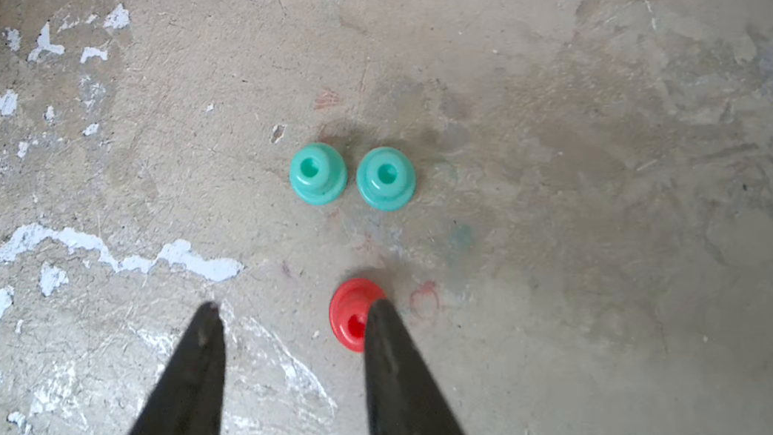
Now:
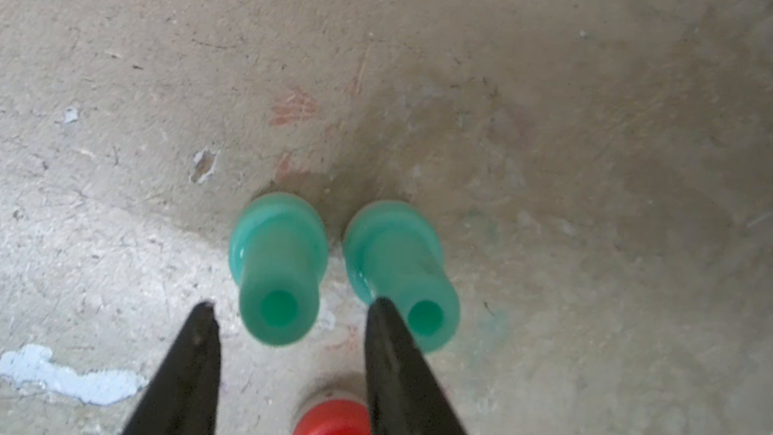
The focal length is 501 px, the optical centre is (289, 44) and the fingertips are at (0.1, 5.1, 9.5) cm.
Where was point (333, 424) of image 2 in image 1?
[359, 304]
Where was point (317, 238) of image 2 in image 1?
[341, 174]
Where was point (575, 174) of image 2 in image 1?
[504, 135]
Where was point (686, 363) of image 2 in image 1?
[614, 272]
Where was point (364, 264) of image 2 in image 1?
[370, 190]
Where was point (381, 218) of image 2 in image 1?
[379, 159]
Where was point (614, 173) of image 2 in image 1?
[531, 134]
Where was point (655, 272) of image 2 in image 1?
[575, 202]
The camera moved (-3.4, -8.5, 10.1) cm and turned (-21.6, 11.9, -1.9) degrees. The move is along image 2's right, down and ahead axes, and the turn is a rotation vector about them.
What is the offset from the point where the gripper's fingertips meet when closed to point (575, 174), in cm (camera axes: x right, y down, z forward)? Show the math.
In image 1: (504, 135)
Lens distortion: small
Without the rotation = (504, 135) rotated by (21.6, -11.9, 1.9) degrees = (389, -51)
Disparity in y = -51 - 174 = -225 px
Pixels from centre = -51 - 44 = -95 px
Depth = (focal length * move down - pixels from centre * move ahead) / disparity = (501 * (-8.5) - (-95) * 10.1) / (-225) = (-4258.5 - (-959.5)) / (-225) = -3299 / (-225) = 14.7 cm
Right of the camera ≈ 8.4 cm
Down from the camera ≈ 3.6 cm
From the fingertips = (right, down, depth) - fingertips = (8.4, 3.6, 14.7) - (0.1, 5.1, 9.5) = (8.3, -1.5, 5.2) cm
Between the fingers? no
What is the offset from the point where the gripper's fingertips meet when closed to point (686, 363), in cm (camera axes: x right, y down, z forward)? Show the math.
In image 1: (614, 272)
Lens distortion: small
Without the rotation = (614, 272) rotated by (21.6, -11.9, 1.9) degrees = (458, 65)
Disparity in y = 65 - 363 = -298 px
Pixels from centre = 65 - 44 = 21 px
Depth = (focal length * move down - pixels from centre * move ahead) / disparity = (501 * (-8.5) - 21 * 10.1) / (-298) = (-4258.5 - 212.1) / (-298) = -4470.6 / (-298) = 15.0 cm
Right of the camera ≈ 11.9 cm
Down from the camera ≈ 8.9 cm
From the fingertips = (right, down, depth) - fingertips = (11.9, 8.9, 15.0) - (0.1, 5.1, 9.5) = (11.8, 3.8, 5.5) cm
Between the fingers? no
